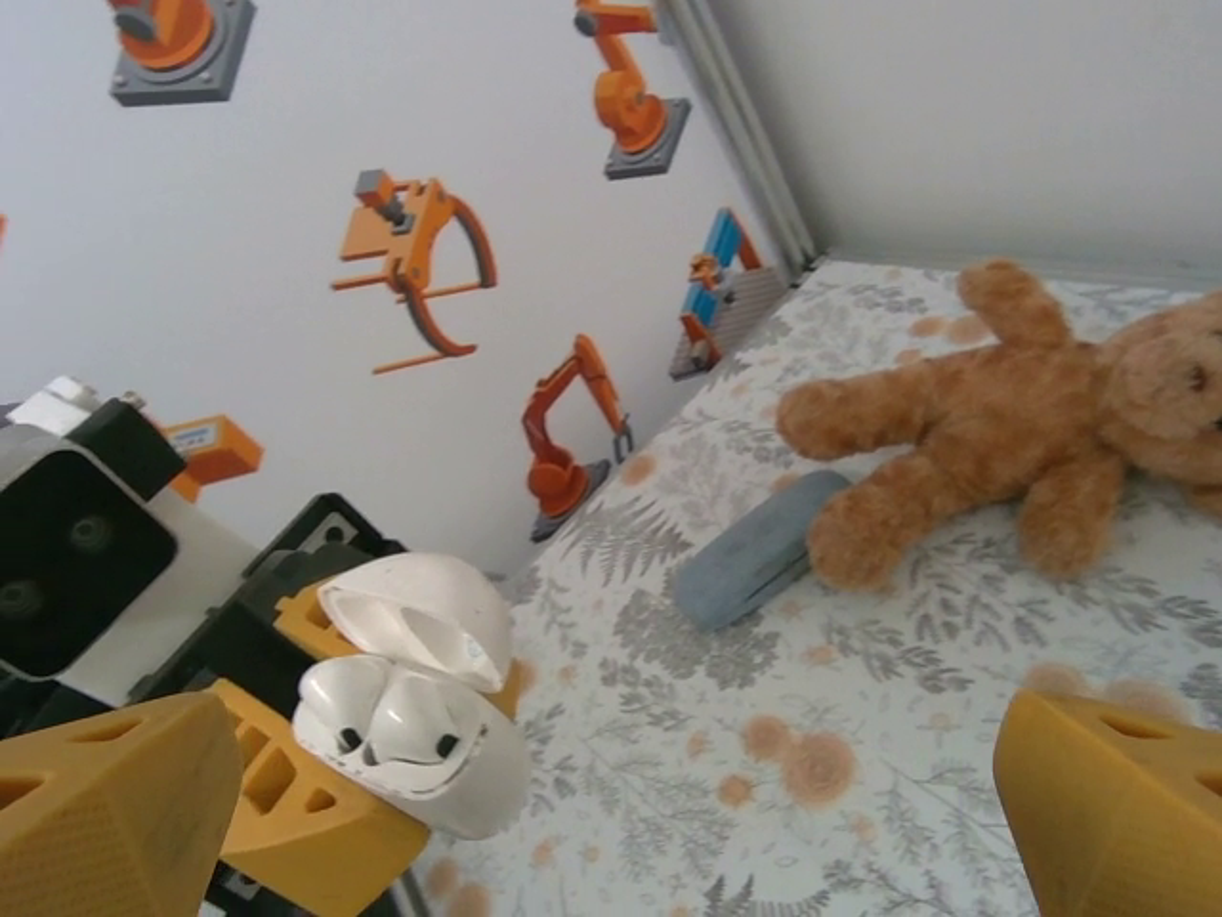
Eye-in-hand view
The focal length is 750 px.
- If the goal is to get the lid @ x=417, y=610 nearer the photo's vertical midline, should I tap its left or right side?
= left
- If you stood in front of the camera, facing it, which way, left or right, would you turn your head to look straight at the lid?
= right
